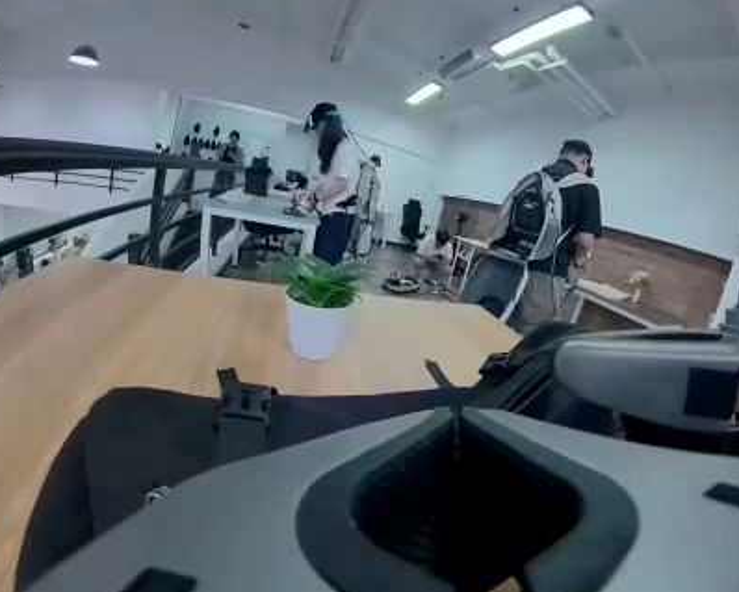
Can you tell me which is farther away, pixel 543,412 or pixel 331,205?

pixel 331,205

Camera distance of pixel 557,56? [m] Round it.

1.6

What distance separates pixel 543,412 from pixel 422,141? [m] Round it.

6.3

Could you estimate how far pixel 422,141 is from the camera? [m] Round it.

5.4

Checking: how far is pixel 686,296 from my camera right now? [m] Round it.

1.5

what depth is pixel 634,160 at
[m] Round it.

1.9

How far is pixel 634,160 from pixel 686,296? [m] Round it.

1.6

